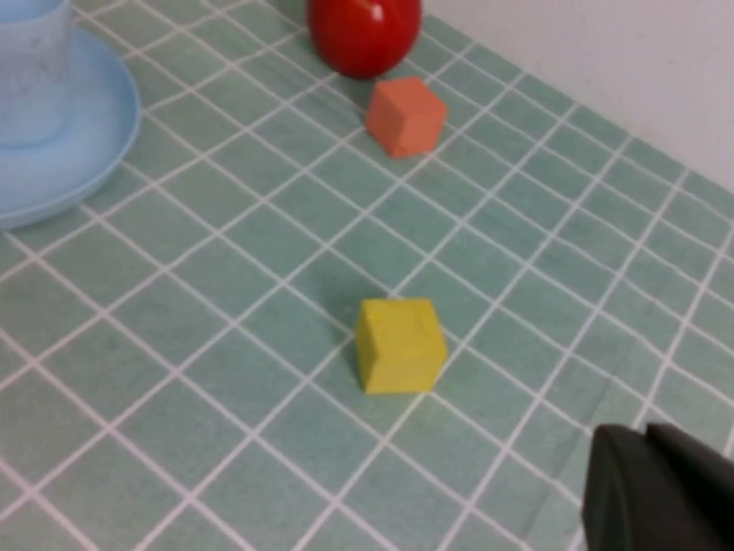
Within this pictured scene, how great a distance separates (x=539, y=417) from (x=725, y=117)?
0.291 m

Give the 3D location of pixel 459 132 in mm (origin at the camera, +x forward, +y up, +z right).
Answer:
(492, 107, 72)

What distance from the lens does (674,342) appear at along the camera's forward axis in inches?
16.27

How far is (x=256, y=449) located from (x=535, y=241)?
22.7cm

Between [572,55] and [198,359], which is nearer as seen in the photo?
[198,359]

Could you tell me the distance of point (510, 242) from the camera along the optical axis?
1.423ft

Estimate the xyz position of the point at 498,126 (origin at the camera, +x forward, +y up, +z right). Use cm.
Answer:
(50.7, 11.4, 10.2)

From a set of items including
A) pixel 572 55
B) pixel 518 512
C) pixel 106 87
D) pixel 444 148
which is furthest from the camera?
pixel 572 55

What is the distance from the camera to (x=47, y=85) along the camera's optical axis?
0.371 metres

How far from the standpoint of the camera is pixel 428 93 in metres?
0.452

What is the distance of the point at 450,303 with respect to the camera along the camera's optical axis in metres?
0.391

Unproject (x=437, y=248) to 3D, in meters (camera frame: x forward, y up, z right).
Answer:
(0.416, 0.021, 0.048)

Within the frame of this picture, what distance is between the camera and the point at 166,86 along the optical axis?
17.68 inches

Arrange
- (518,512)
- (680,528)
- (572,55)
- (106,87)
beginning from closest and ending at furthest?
(680,528) < (518,512) < (106,87) < (572,55)

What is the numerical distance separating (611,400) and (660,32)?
0.911ft

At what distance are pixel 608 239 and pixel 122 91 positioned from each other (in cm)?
32.1

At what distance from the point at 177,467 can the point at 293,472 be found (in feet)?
0.164

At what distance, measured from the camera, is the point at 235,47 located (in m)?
0.487

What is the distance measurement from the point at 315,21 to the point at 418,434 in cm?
29.3

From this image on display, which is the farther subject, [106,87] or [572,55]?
[572,55]

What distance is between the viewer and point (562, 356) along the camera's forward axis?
0.386 m

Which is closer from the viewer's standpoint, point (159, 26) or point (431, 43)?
point (159, 26)

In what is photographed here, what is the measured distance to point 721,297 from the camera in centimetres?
44.9
